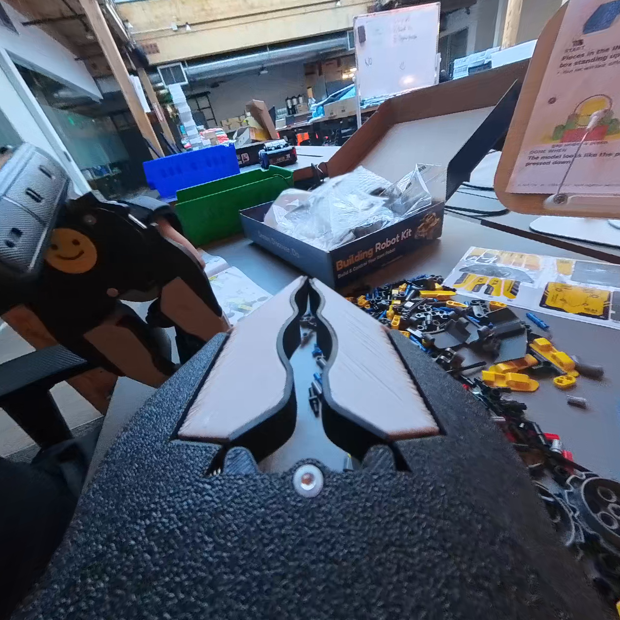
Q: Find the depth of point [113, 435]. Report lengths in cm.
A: 25.5 centimeters or so.
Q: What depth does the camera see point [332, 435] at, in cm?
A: Roughly 7.6 centimeters from the viewpoint.
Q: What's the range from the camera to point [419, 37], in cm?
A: Its depth is about 254.3 centimeters.
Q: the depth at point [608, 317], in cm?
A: Roughly 25.4 centimeters from the viewpoint.
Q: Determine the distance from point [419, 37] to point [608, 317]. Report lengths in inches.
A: Somewhere around 139.3 inches.
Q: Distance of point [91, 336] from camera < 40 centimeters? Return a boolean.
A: true
